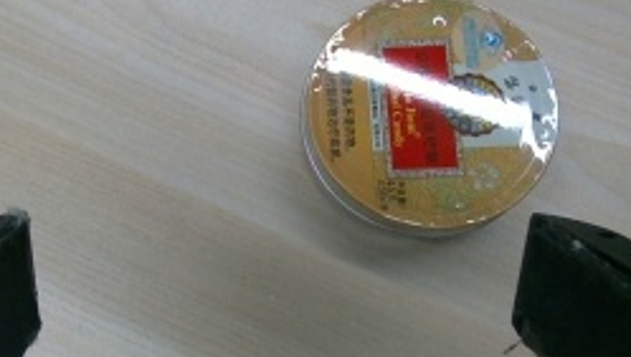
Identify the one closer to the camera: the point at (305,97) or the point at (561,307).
the point at (561,307)

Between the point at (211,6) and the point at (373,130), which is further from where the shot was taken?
the point at (211,6)

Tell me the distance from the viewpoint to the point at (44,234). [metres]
0.167 m

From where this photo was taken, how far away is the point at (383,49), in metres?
0.164 m

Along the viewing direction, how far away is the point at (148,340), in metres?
0.163 m

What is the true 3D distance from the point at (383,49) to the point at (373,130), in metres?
0.024 m

